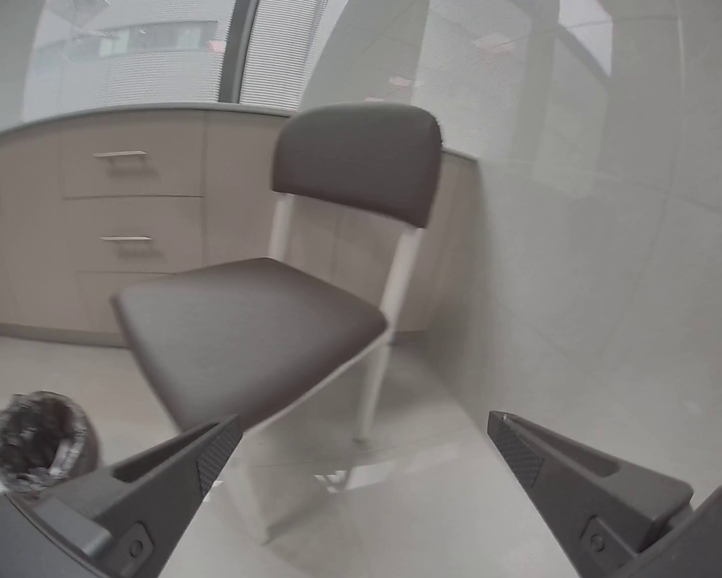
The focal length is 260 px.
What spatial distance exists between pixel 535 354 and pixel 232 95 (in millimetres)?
1330

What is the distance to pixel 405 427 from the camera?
2.456ft

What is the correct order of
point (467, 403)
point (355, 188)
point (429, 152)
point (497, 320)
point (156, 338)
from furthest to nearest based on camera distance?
point (467, 403)
point (497, 320)
point (355, 188)
point (429, 152)
point (156, 338)

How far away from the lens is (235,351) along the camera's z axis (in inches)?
11.54

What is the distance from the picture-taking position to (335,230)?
757 mm

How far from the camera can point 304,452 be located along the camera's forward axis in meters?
0.619

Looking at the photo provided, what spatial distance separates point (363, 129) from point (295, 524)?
0.809 metres

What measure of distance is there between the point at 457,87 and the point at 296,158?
732mm

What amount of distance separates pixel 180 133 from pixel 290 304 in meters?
0.531

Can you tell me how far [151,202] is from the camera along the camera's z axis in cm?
55.7

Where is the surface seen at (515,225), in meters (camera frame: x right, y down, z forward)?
(0.420, -0.171, 0.638)

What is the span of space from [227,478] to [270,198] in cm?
71.8

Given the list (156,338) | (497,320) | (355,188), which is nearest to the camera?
(156,338)

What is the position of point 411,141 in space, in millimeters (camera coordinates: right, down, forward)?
(80, -232, 377)

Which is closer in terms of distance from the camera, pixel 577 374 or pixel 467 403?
pixel 577 374

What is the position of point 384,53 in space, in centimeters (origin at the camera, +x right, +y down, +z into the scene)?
(10.5, -105.2, 92.6)

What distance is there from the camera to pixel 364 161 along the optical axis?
429 mm

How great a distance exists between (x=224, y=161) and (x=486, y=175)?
0.747 metres

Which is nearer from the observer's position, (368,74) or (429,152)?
(429,152)

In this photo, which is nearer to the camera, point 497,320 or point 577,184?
point 577,184

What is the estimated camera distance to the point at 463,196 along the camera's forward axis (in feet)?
2.665

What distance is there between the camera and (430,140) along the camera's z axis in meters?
0.363

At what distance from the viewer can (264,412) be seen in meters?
0.241
